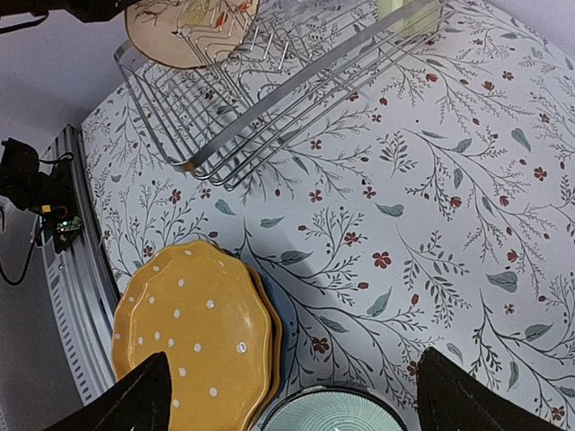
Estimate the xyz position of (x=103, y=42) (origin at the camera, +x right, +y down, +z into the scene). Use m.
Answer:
(-0.374, -0.346, 0.474)

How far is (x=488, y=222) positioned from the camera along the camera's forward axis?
251 millimetres

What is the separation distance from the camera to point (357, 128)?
1.070 feet

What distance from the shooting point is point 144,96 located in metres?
0.473

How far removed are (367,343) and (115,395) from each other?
0.228 metres

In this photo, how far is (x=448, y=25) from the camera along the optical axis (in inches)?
13.61

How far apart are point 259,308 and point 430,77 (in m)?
0.325

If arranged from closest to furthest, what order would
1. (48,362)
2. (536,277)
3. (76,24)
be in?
(536,277)
(48,362)
(76,24)

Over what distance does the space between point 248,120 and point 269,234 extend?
0.125 metres

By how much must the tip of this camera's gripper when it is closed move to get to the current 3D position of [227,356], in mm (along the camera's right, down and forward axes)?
(-50, 63, 131)

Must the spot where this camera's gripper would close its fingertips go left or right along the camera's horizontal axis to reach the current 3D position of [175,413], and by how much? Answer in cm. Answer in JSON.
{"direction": "left", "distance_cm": 10.4}

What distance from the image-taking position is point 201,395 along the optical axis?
0.725 feet

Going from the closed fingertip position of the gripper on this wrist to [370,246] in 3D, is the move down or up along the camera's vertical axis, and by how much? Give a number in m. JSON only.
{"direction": "up", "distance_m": 0.022}

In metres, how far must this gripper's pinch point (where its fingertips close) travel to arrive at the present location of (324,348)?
0.180

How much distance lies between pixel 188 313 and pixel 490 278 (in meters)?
0.278

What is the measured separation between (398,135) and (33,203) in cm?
53.0

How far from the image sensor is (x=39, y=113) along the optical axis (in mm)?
482

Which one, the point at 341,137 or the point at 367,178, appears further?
the point at 341,137

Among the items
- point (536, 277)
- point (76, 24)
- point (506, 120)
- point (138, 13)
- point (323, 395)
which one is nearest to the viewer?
point (323, 395)

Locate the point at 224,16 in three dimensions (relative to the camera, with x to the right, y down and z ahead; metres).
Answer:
(-0.096, -0.293, 0.384)

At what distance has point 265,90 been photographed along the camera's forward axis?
15.27 inches

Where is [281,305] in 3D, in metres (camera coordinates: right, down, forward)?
(-0.007, 0.087, 0.282)

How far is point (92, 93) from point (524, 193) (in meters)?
0.763

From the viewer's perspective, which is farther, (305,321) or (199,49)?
(199,49)

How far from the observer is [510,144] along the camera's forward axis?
0.267m

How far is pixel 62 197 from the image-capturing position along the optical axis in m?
0.419

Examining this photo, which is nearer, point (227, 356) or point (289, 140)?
point (227, 356)
